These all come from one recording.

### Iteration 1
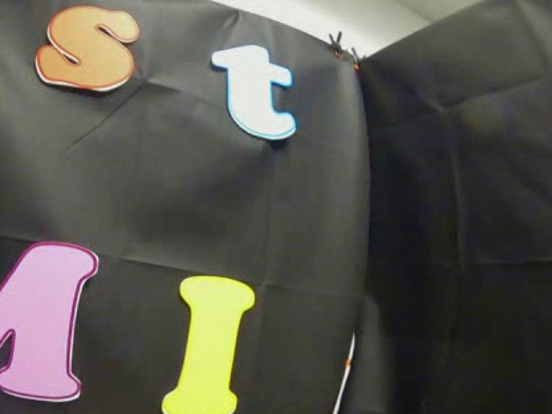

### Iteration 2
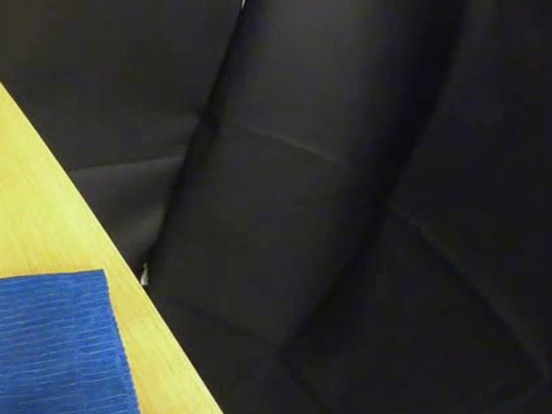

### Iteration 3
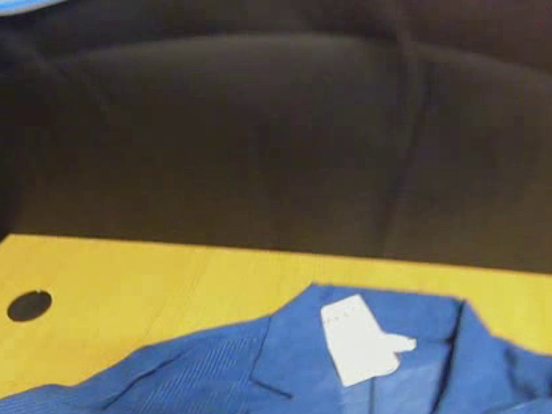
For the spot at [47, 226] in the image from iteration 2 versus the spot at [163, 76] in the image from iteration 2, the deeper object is the spot at [163, 76] in the image from iteration 2.
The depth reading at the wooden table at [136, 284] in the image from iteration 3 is 43.9 centimetres.
